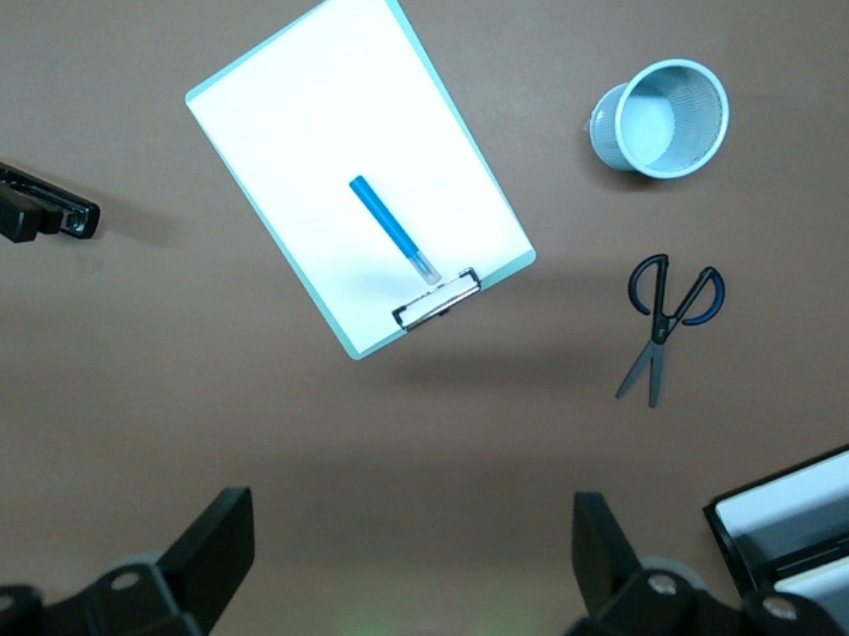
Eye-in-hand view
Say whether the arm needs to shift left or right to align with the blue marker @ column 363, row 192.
left
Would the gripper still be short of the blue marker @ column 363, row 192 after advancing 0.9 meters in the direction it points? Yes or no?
no
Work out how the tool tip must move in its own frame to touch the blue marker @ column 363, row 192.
0.073 meters left, 0.128 meters up and 0.381 meters forward
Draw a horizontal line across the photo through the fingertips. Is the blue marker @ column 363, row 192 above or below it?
above
